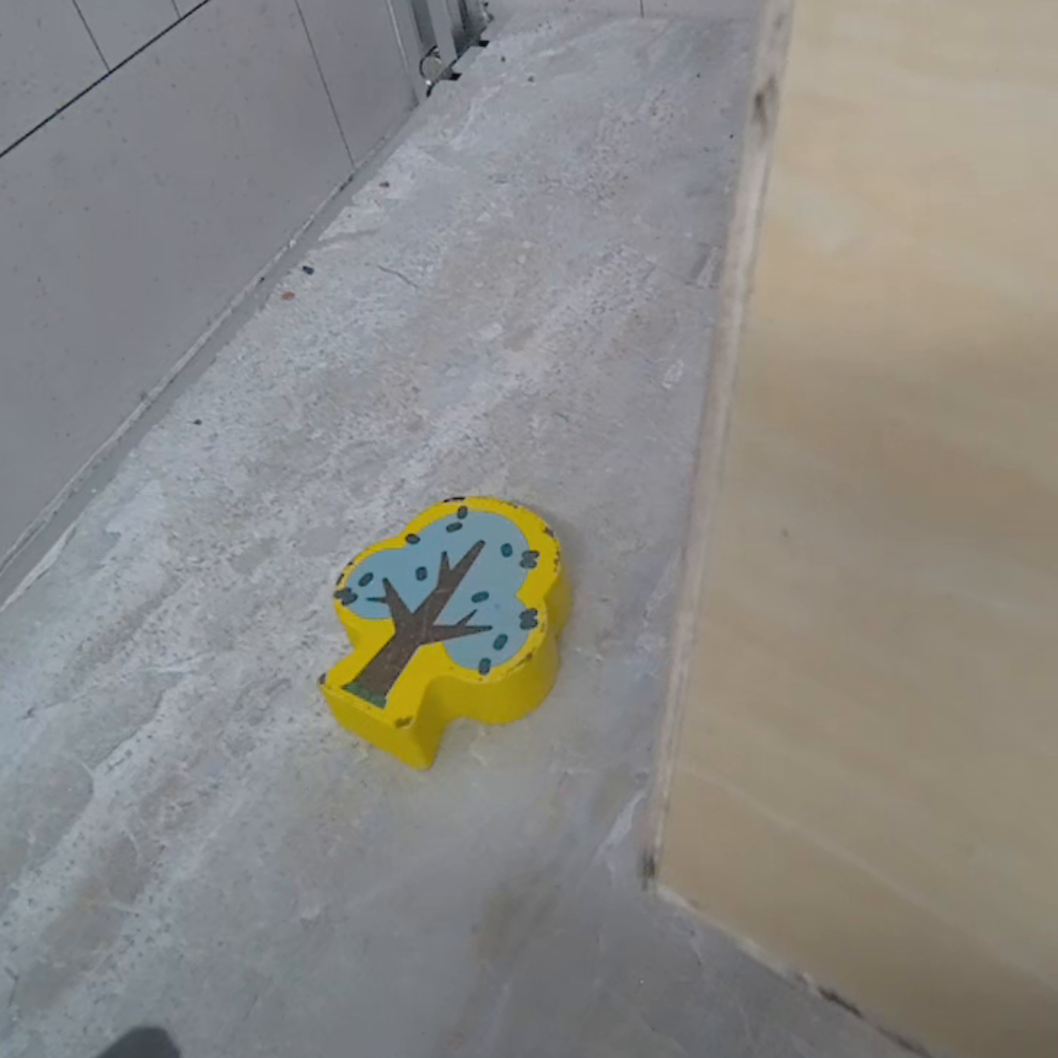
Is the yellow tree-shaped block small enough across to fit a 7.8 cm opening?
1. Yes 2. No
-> 1
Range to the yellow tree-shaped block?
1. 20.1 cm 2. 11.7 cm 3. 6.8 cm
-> 1
